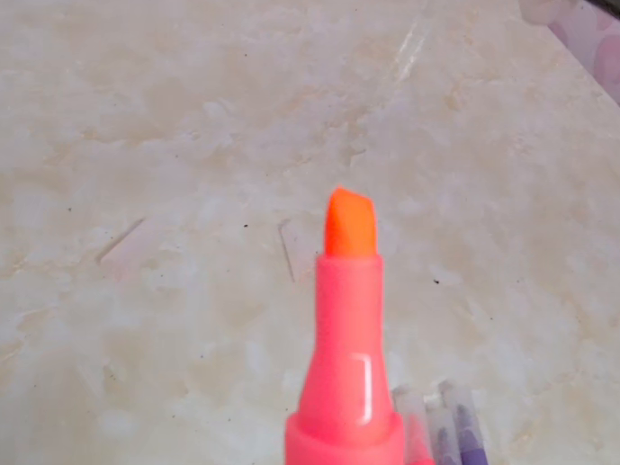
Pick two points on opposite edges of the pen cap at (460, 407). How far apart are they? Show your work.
Actual span ≈ 4.1 cm
Edge pixels: (451, 381), (475, 449)
Span in pixels = √((475 - 451)² + (449 - 381)²) = 72 px
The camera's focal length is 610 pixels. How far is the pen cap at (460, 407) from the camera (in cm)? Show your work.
Distance from the camera = focal length · actual span / span in pixels = 610 · 4.1 / 72 = 34.7 cm
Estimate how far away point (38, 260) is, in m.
0.305
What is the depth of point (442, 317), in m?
0.389
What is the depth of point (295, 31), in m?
0.502
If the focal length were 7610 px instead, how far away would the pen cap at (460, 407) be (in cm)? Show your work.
Distance from the camera = focal length · actual span / span in pixels = 7610 · 4.1 / 72 = 433.3 cm
